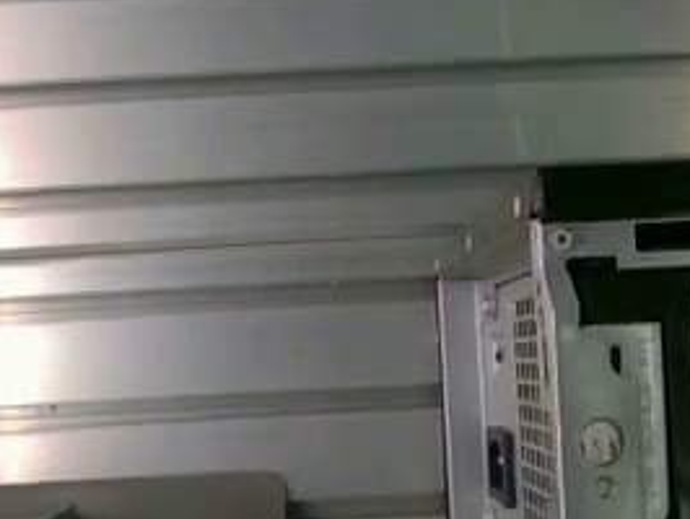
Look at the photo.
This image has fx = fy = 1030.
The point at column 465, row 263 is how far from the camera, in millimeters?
Approximately 324 mm.
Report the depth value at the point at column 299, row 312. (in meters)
Approximately 0.378 m.
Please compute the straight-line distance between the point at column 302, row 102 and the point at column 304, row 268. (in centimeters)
Approximately 6.2 cm.
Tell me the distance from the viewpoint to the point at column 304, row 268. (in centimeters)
Approximately 38.0 cm.
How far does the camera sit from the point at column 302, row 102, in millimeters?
Approximately 386 mm.
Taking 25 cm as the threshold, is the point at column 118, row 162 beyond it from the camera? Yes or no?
Yes.
